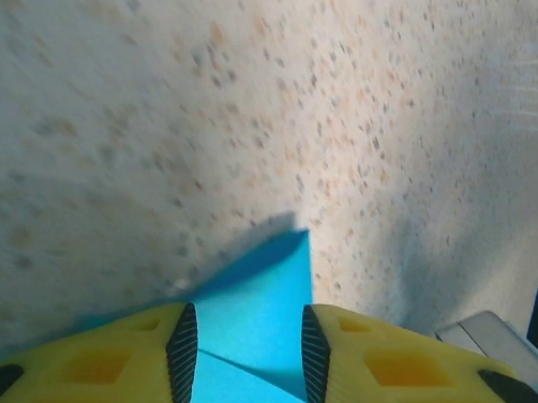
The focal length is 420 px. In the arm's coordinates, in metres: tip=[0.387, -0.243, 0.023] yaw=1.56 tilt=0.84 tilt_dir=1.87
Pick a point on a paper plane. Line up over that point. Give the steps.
Paper plane: pixel (253, 354)
Spot straight below the gripper: (210, 302)
Gap right in the picture ≈ 0.015 m
Gap up in the picture ≈ -0.023 m
Picture right, in the arm's axes = (cos(yaw), sin(yaw)) = (cos(1.56), sin(1.56)) = (0.011, 1.000)
Picture up, in the arm's axes = (-sin(yaw), cos(yaw)) = (-1.000, 0.011)
Move = gap right * picture right + gap up * picture up = 0.015 * (0.011, 1.000) + (-0.023) * (-1.000, 0.011) = (0.023, 0.015) m
Goal = tip + move = (0.387, -0.243) + (0.023, 0.015) = (0.410, -0.228) m
Length of the move = sqrt(0.023^2 + 0.015^2) = 0.027 m
Lined up to begin with (within 0.02 m)? 0.027 >= 0.02, so no
